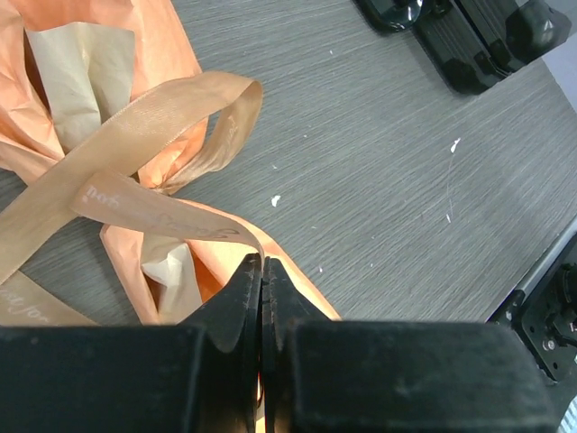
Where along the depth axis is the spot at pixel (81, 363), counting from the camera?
About 0.031 m from the camera.

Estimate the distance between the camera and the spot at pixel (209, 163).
About 0.214 m.

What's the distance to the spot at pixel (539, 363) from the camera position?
Depth: 0.376 m.

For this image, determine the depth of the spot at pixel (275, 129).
I'd estimate 0.317 m.

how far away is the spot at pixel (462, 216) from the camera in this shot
It's roughly 0.393 m from the lens.

